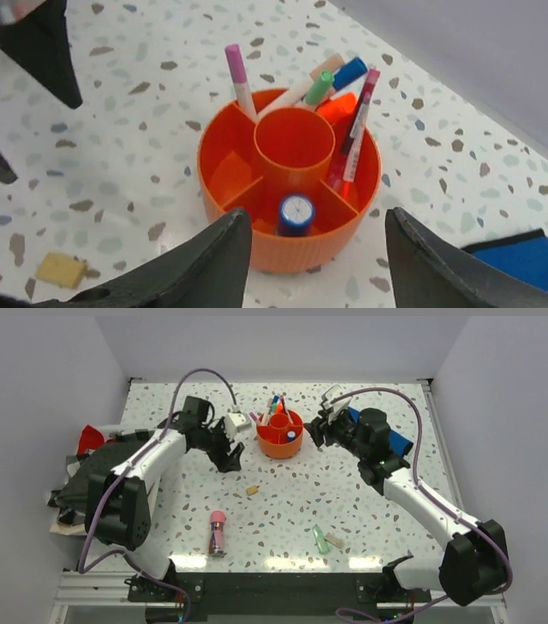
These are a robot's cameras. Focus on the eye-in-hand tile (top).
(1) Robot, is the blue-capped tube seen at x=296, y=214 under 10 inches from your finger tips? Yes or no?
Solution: yes
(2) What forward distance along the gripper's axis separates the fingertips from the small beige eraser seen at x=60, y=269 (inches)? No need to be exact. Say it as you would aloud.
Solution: three inches
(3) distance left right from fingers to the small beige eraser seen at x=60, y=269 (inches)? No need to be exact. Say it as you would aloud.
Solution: nine inches left
